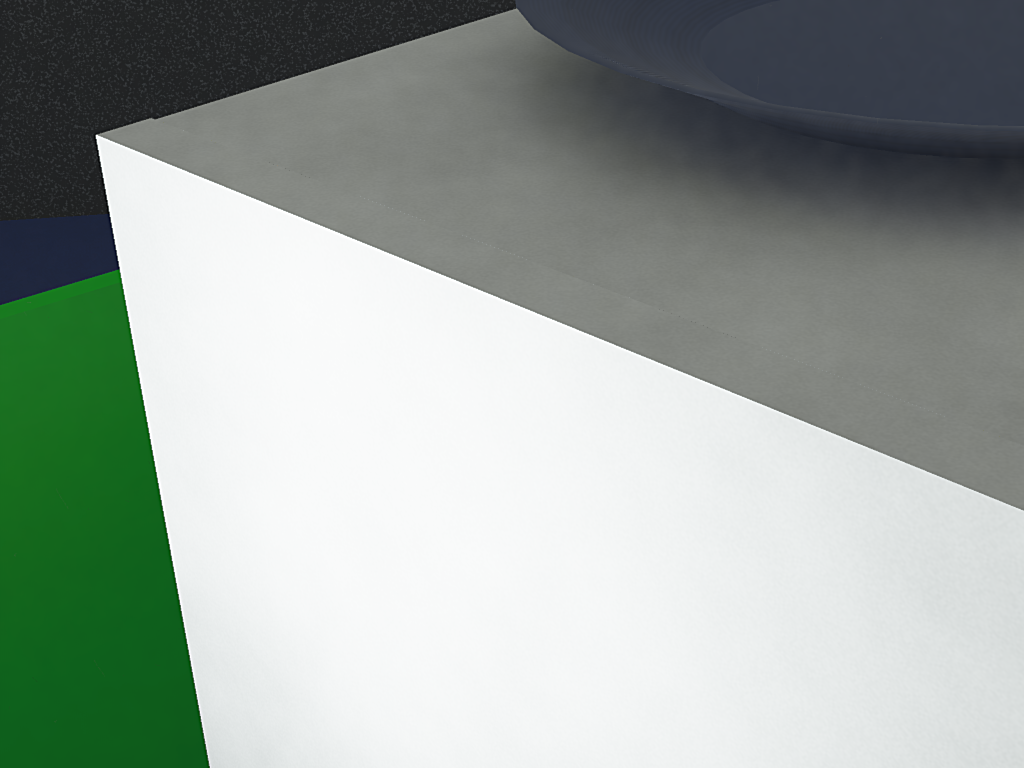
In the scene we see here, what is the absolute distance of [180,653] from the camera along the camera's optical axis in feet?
3.807

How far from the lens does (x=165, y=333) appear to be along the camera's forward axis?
1.254ft

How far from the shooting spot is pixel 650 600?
28.2 centimetres

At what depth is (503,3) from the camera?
123.41 inches

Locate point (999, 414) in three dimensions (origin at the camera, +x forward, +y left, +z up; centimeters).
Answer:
(23.8, -7.9, -0.5)

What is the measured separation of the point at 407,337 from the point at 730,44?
6.06 inches

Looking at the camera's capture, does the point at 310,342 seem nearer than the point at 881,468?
No

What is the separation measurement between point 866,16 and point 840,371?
20.7 cm

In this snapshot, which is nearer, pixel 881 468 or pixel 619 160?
pixel 881 468

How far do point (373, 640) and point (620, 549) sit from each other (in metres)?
0.104

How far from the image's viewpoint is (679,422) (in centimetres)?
25.7

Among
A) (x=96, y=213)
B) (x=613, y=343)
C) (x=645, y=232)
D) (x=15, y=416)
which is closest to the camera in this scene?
(x=613, y=343)

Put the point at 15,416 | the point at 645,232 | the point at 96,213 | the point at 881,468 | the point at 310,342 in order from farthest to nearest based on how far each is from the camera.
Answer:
the point at 96,213, the point at 15,416, the point at 310,342, the point at 645,232, the point at 881,468

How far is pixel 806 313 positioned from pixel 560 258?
0.052 m

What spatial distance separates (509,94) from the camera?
38.7cm

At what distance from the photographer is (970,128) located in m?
0.287

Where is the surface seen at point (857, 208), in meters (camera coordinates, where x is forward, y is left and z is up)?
(0.313, -0.073, 0.037)

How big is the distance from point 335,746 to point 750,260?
0.191 metres

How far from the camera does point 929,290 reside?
278 mm

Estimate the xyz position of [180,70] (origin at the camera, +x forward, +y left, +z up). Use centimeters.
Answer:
(314.5, 70.8, 66.9)

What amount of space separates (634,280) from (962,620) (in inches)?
3.66

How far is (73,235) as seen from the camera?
3188 mm
